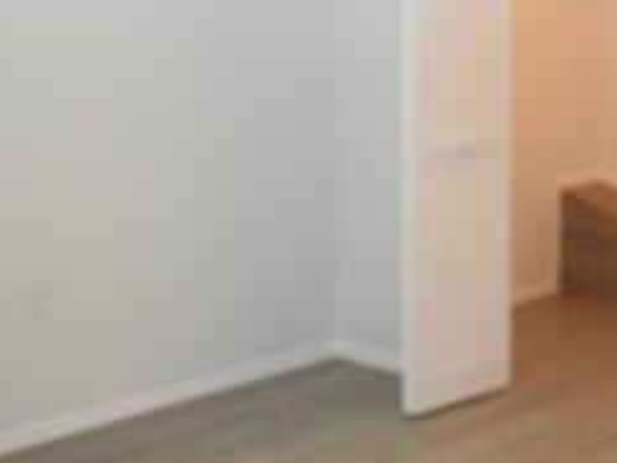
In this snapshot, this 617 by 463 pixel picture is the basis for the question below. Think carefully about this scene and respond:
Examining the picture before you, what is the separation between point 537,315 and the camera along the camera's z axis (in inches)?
222

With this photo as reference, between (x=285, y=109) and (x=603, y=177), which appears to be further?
(x=603, y=177)

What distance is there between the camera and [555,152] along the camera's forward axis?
5.99m

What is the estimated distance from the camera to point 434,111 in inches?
166

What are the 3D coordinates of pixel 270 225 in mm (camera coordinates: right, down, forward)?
(-135, -25, 4843)

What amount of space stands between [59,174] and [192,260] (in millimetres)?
632

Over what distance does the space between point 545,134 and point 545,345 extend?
3.89 ft

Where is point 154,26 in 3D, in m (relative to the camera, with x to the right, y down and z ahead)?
(-0.50, -0.68, 4.36)

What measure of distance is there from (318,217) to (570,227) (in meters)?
1.54

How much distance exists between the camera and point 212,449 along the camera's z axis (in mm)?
4145

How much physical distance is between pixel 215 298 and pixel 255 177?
0.45 meters

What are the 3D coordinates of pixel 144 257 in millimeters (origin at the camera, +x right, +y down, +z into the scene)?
(-538, 84, 4468)

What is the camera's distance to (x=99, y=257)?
171 inches

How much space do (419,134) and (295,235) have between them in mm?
914

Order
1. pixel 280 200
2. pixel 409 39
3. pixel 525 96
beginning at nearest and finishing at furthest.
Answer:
pixel 409 39 → pixel 280 200 → pixel 525 96

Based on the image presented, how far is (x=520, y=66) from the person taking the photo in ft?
18.9

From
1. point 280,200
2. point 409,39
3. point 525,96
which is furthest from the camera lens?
point 525,96

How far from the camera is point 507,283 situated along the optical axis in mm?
4589

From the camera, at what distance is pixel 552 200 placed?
600 centimetres

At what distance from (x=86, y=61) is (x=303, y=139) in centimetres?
99

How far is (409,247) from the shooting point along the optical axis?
4260 millimetres

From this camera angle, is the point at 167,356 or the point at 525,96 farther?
the point at 525,96

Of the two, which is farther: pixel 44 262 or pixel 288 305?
pixel 288 305
